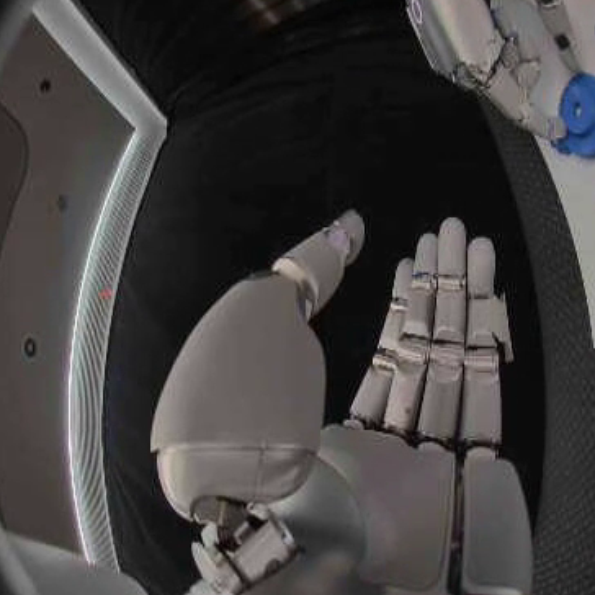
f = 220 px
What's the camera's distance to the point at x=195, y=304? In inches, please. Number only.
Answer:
31.3
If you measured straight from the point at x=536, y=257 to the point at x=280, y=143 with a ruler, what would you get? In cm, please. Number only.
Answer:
88.2
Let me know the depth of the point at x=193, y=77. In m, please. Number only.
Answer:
1.187
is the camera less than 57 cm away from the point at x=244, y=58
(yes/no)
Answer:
no
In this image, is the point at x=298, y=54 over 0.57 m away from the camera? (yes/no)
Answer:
yes
